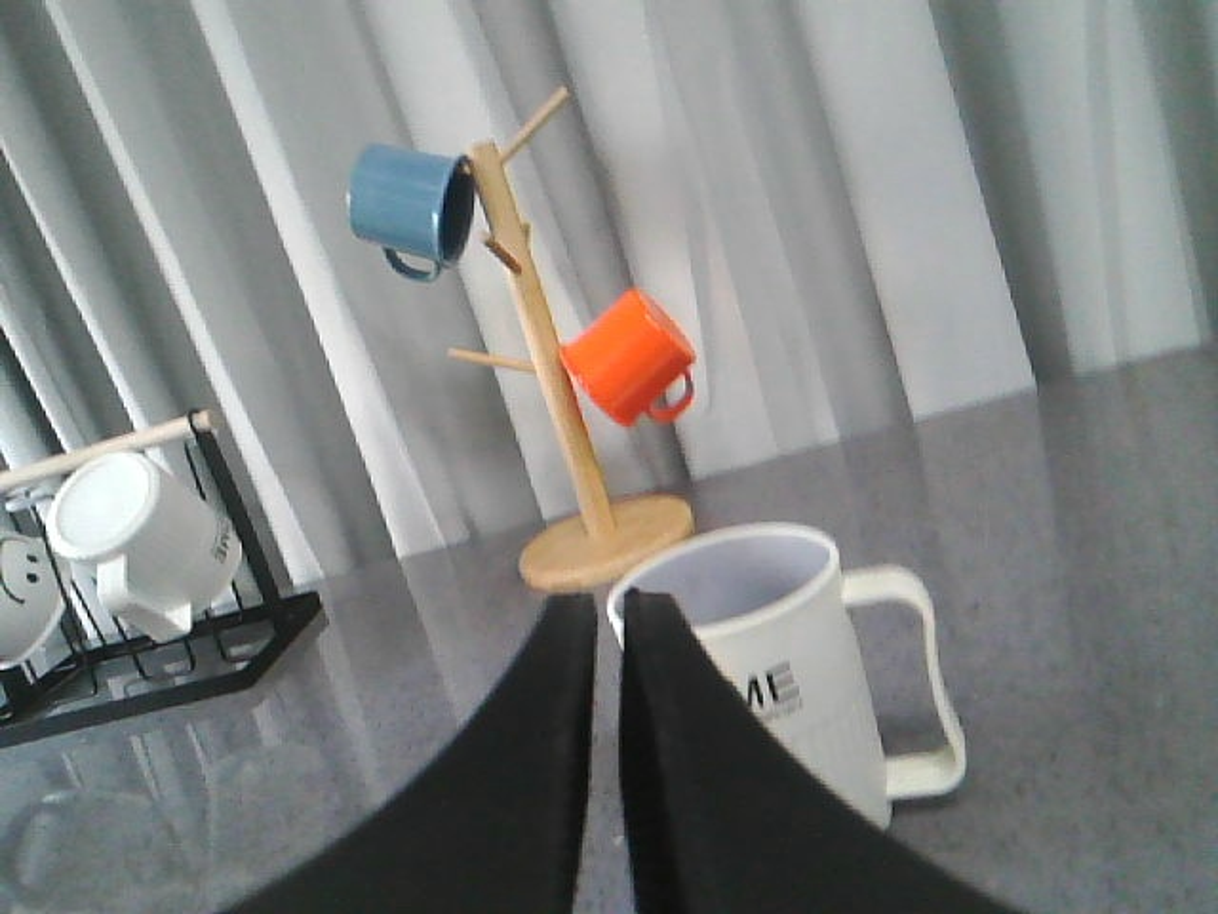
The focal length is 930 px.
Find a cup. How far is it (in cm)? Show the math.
Position in the image: (781, 667)
Endpoints: (678, 545), (963, 748)
Apparent size = sqrt((963 - 678)**2 + (748 - 545)**2) = 350 px
Actual size ~ 12.2 cm
Distance from the camera = focal length * actual size / apparent size = 930 * 12.2 / 350 = 32.4 cm
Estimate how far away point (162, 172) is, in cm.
79.2
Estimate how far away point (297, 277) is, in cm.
78.2
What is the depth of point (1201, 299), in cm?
71.5
